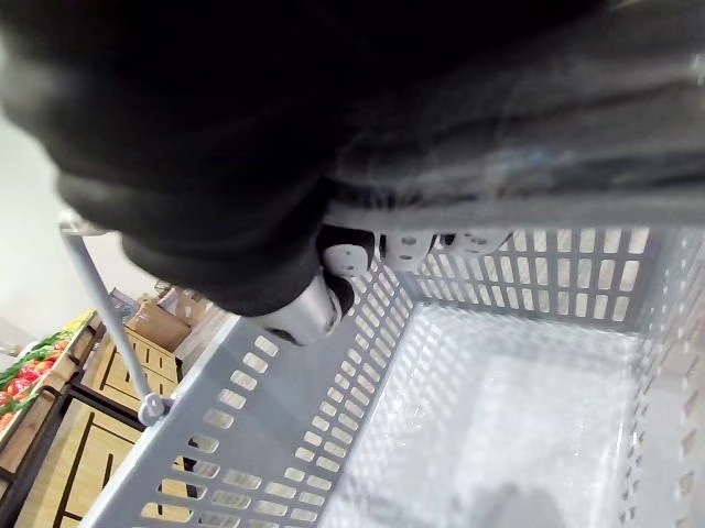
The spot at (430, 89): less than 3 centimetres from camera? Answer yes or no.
no
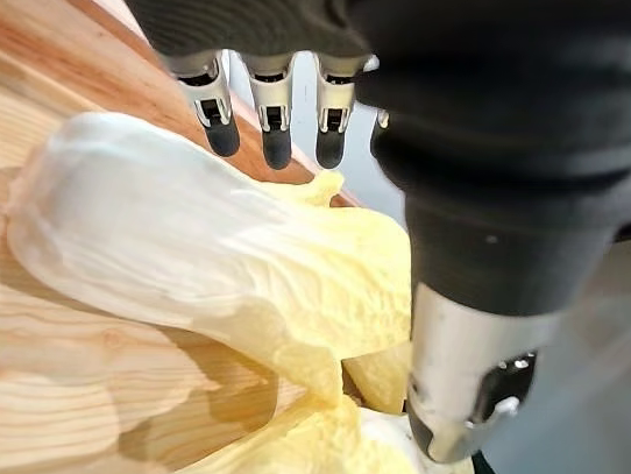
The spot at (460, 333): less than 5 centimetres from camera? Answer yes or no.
no
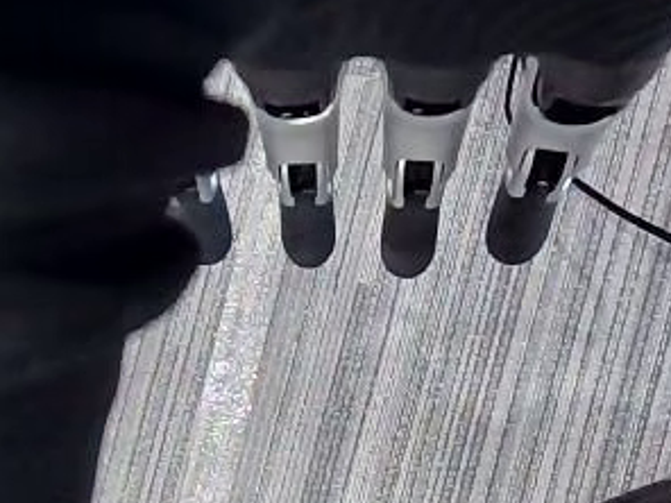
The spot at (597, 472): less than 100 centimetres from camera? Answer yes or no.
yes
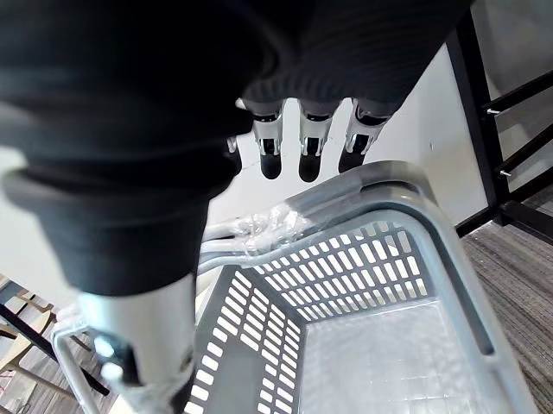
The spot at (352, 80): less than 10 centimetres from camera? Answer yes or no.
yes
